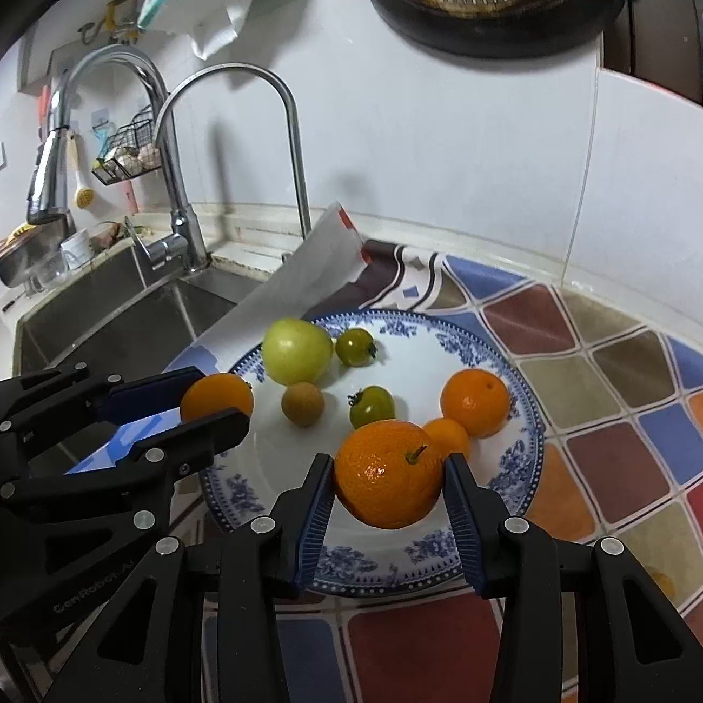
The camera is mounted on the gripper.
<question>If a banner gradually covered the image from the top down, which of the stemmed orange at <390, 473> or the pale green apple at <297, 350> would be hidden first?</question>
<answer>the pale green apple</answer>
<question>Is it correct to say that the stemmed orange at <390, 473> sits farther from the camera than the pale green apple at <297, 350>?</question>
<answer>no</answer>
